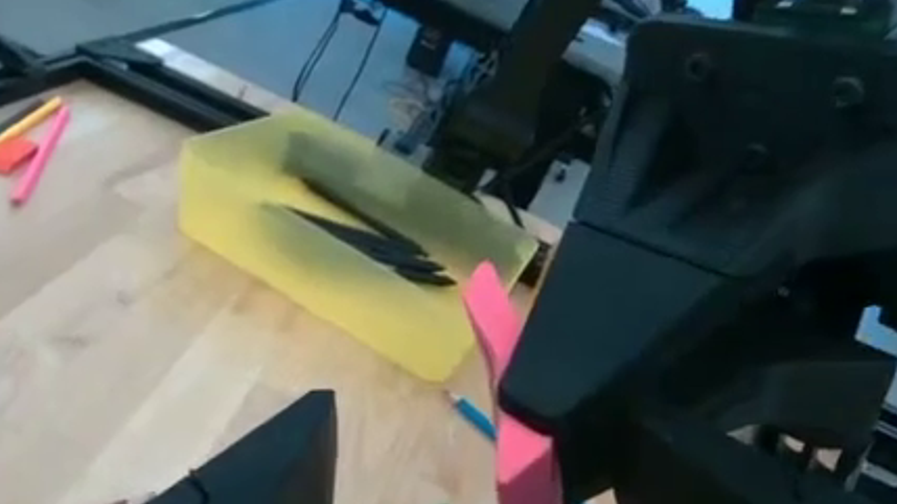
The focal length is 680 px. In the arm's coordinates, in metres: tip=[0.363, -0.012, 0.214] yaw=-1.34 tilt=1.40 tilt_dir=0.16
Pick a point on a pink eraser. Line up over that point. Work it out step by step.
Pink eraser: pixel (507, 436)
Going straight down, the gripper lands at: (475, 423)
Offset right in the image ≈ 0.002 m
Offset up in the image ≈ -0.009 m
Image right, in the arm's axes = (cos(yaw), sin(yaw)) = (cos(-1.34), sin(-1.34)) = (0.229, -0.973)
Image up, in the arm's axes = (-sin(yaw), cos(yaw)) = (0.973, 0.229)
Move = offset right * image right + offset up * image up = 0.002 * (0.229, -0.973) + (-0.009) * (0.973, 0.229) = (-0.008, -0.004) m
Goal = tip + move = (0.363, -0.012) + (-0.008, -0.004) = (0.355, -0.016) m
Distance to move = sqrt((-0.008)^2 + (-0.004)^2) = 0.009 m
Lined up already (within 0.02 m)? 0.009 < 0.02, so yes
